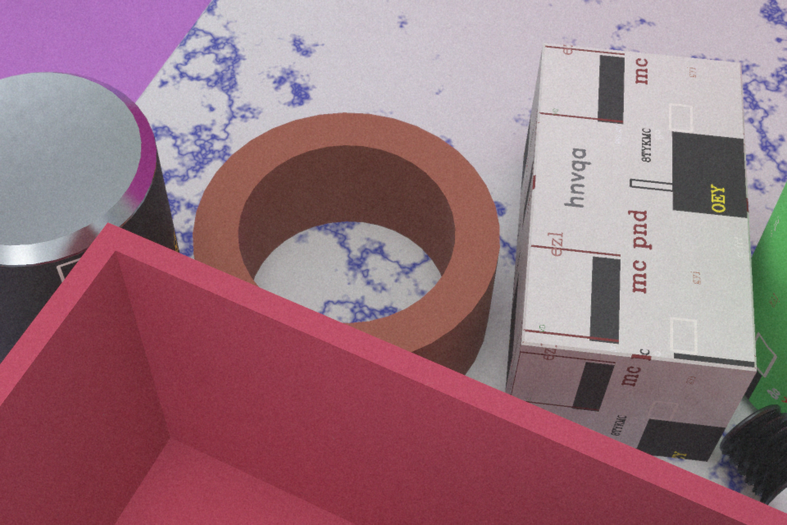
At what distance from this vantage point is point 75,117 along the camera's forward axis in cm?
37.9

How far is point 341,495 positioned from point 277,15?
24.3 cm

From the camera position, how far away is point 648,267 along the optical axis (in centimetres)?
40.4

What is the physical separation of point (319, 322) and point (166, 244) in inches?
3.58

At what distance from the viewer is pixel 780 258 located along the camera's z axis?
1.305 feet

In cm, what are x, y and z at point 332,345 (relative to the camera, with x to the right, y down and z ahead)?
(-1.6, 2.2, 32.6)

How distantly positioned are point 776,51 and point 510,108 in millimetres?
126

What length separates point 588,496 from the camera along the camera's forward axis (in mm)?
327

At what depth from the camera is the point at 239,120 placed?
523 mm

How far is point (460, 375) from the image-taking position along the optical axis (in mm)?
321

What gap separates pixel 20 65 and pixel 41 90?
1.318 metres

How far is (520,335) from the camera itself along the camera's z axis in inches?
15.72

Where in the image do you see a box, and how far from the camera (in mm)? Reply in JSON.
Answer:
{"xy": [634, 249], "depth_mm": 408}

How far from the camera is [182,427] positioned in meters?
0.424

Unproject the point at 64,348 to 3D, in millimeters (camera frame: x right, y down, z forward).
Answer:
(-89, 23, 334)

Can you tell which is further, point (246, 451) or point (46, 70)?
point (46, 70)

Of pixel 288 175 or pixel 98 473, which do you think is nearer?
pixel 98 473

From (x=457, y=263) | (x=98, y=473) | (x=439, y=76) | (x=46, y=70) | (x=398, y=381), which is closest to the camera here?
(x=398, y=381)
